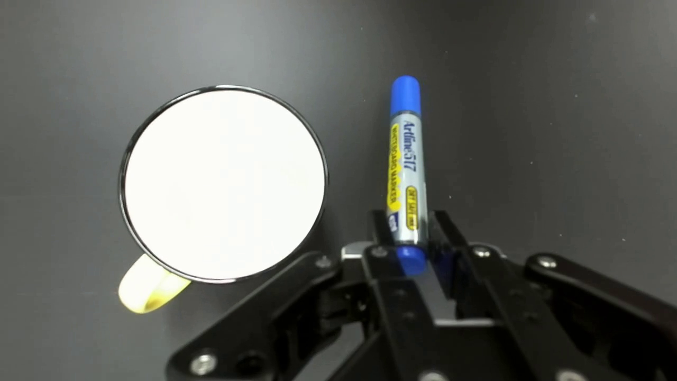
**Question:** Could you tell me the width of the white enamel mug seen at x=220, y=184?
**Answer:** 9.1 cm

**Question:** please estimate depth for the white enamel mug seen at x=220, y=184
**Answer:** 17.4 cm

